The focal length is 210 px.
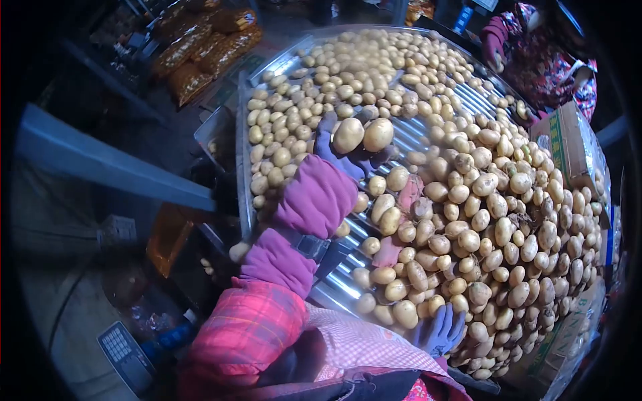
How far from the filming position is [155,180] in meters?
0.491

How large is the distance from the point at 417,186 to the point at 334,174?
26.0 cm

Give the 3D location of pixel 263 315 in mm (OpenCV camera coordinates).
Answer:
(-64, 118, 189)

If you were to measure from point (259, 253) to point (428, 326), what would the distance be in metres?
0.359

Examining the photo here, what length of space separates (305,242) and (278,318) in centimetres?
12.1

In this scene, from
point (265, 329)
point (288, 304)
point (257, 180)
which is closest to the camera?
point (265, 329)

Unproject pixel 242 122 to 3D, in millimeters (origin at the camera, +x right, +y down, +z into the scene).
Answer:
(-232, -231, 515)

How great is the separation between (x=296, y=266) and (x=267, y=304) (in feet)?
0.259

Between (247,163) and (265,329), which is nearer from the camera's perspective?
(265,329)

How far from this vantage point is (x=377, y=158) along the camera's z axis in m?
0.311

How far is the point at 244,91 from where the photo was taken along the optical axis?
0.560 m

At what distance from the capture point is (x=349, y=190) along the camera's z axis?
304 mm

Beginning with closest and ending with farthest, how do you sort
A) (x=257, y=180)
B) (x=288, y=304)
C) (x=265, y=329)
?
(x=265, y=329) → (x=288, y=304) → (x=257, y=180)

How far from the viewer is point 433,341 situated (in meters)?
0.301

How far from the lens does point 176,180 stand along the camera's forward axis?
571mm

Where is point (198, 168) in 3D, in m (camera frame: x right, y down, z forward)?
(-0.924, -0.268, 1.283)

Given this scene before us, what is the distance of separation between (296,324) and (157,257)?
3.131 ft

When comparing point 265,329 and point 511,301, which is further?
point 511,301

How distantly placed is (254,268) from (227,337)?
13.1 centimetres

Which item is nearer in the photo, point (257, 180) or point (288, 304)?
point (288, 304)

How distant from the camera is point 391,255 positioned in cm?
41.4

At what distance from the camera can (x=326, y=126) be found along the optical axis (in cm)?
29.2

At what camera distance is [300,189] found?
11.44 inches
